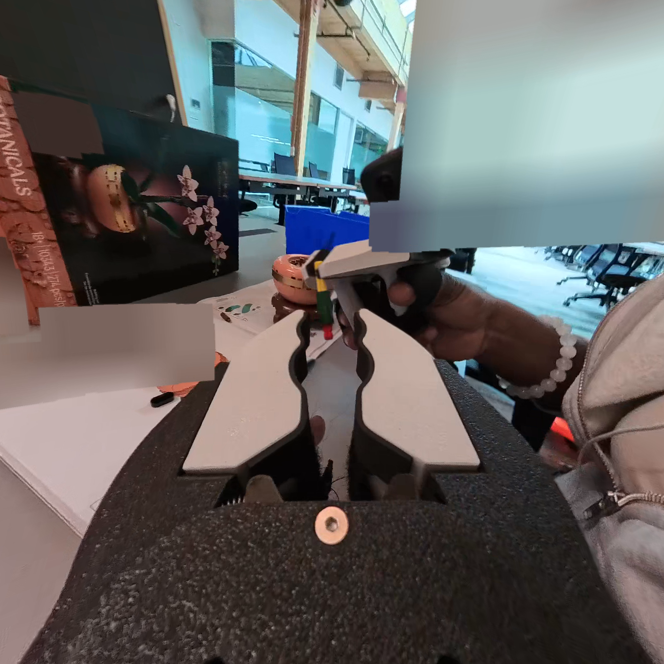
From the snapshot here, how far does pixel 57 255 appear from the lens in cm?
25.4

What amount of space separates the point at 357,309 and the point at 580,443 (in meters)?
0.190

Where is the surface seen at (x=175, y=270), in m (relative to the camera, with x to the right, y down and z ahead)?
(-0.208, -0.082, 0.370)

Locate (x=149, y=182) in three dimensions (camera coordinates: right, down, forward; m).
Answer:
(-0.198, -0.163, 0.304)

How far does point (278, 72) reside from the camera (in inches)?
190.72

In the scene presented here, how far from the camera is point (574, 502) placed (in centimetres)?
19.4

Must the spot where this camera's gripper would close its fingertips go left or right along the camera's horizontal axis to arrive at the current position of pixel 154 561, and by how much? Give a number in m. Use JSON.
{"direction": "left", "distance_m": 0.029}

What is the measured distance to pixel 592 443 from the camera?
0.593ft

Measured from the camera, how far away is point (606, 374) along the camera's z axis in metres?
0.174

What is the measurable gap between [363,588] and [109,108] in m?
0.381

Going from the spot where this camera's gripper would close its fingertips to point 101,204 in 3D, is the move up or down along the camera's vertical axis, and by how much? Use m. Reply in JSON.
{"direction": "up", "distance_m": 0.115}

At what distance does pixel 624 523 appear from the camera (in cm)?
13.2

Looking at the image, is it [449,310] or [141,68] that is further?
[141,68]

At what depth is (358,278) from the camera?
7.19 inches

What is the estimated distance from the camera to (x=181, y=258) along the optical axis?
0.372 m

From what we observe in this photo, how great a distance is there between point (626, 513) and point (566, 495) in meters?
0.083

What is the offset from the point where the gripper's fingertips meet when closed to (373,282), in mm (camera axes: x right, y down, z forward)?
(29, -25, 48)

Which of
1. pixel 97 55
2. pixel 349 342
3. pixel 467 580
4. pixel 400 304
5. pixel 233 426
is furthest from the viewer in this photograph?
pixel 97 55

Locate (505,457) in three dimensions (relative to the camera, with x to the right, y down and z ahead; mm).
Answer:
(40, 29, 64)

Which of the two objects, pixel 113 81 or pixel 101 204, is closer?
pixel 101 204

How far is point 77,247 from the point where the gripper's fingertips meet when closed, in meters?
0.280

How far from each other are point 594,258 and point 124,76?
4.332 meters

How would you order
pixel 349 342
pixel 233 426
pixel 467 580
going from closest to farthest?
pixel 467 580
pixel 233 426
pixel 349 342

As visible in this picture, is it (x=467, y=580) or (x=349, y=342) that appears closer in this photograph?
(x=467, y=580)

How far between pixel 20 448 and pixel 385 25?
6.857 meters

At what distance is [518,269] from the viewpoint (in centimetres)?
438.6

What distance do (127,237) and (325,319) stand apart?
0.290 meters
